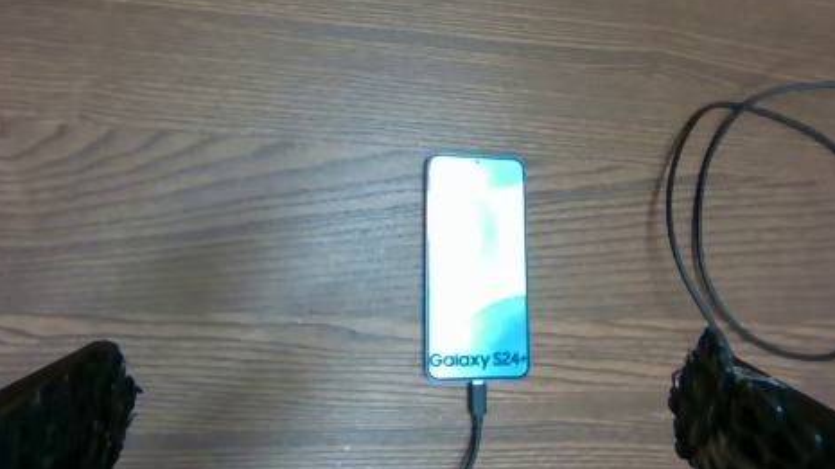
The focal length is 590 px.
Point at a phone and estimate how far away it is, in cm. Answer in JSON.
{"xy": [474, 184], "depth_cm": 42.6}
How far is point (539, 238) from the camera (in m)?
0.439
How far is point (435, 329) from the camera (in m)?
0.401
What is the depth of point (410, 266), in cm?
41.2
